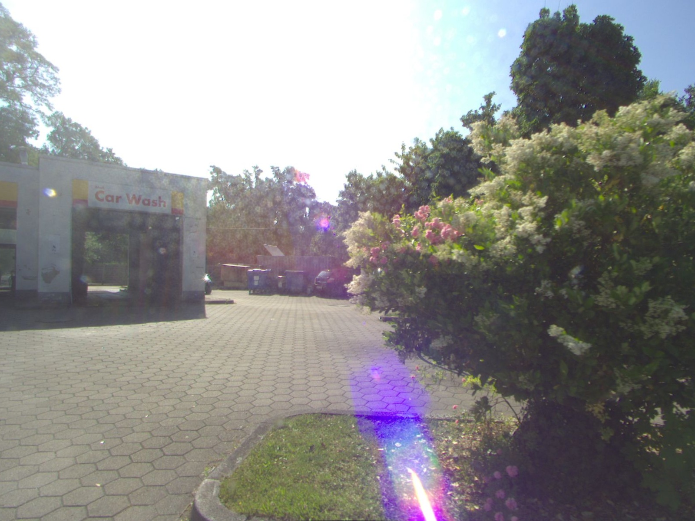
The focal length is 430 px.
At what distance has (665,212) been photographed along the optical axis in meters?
2.14

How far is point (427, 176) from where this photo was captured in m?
21.7

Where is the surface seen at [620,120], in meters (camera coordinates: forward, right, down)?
(2.27, 1.43, -0.71)

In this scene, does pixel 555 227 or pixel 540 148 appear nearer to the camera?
pixel 555 227

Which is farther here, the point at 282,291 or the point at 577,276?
the point at 282,291

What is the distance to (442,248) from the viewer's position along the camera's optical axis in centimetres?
255

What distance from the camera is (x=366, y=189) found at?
1026 inches

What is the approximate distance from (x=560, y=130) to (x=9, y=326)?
9941 mm

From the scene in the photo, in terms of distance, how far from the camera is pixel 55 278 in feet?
44.0

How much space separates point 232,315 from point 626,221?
997 centimetres

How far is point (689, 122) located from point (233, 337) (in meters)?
7.18

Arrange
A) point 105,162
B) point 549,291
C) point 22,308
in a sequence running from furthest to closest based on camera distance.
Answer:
point 105,162, point 22,308, point 549,291

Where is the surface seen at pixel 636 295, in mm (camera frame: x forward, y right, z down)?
(1821, 1225, 145)

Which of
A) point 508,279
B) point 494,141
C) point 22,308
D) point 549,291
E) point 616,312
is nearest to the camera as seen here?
point 616,312

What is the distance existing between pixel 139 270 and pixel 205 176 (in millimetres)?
11393

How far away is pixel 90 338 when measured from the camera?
743cm

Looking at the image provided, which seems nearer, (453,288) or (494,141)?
(453,288)

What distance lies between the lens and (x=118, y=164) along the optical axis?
47.5 ft

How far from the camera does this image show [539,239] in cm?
216

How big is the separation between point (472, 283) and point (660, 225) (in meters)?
0.93

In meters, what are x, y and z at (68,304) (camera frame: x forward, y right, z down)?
(12.06, -7.95, 1.21)

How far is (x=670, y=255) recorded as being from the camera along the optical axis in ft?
6.09

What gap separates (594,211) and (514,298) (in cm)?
53
